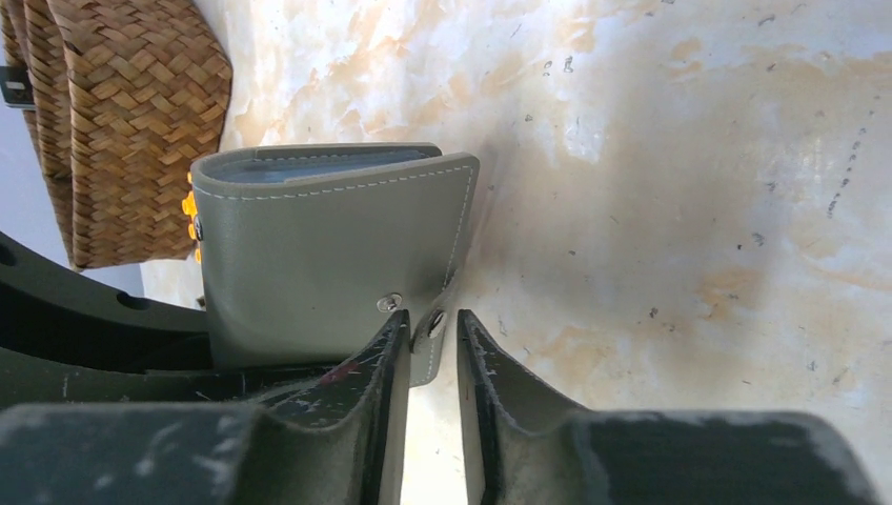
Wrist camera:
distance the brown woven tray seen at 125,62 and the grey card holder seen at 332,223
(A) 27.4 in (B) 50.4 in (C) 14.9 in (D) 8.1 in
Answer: D
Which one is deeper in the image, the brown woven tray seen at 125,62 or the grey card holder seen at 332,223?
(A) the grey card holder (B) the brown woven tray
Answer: B
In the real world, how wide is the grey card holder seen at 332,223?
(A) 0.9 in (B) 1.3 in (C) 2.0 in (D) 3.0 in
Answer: D
